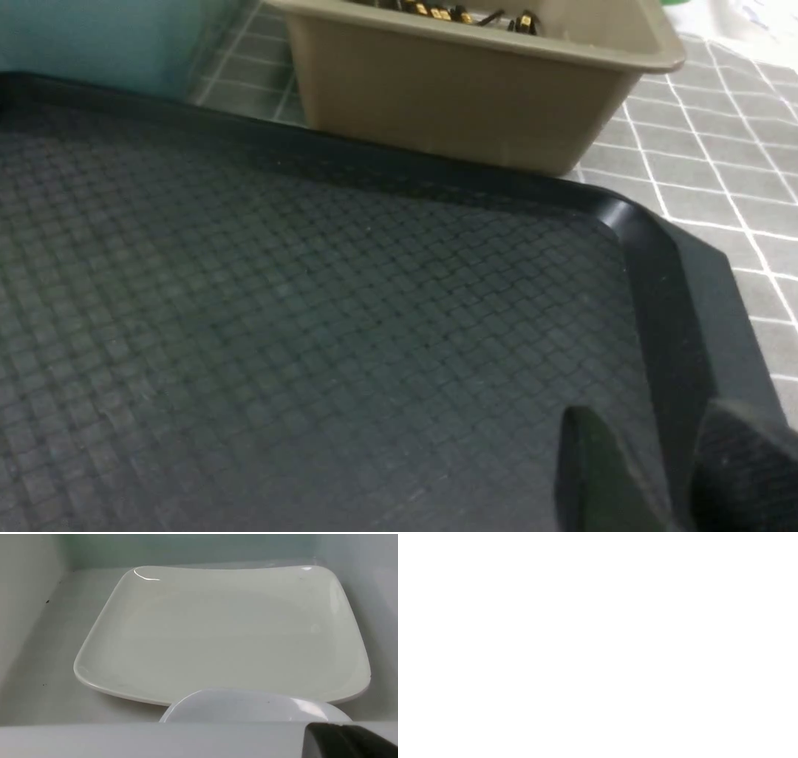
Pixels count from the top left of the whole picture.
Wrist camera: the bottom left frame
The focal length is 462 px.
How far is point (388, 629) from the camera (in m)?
0.40
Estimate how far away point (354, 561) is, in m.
0.48
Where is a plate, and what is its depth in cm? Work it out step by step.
Position in the image: (224, 633)
Edges: (87, 636), (361, 636)
Apparent span = 361 − 87 = 274 px
Actual span ≈ 25.4 cm
Distance = focal length × actual span / apparent span = 462 × 25.4 / 274 = 42.8 cm
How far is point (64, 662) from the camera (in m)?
0.44
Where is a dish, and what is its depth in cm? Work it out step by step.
Position in the image: (255, 704)
Edges: (170, 706), (334, 706)
Apparent span = 334 − 170 = 164 px
Actual span ≈ 10.8 cm
Distance = focal length × actual span / apparent span = 462 × 10.8 / 164 = 30.4 cm
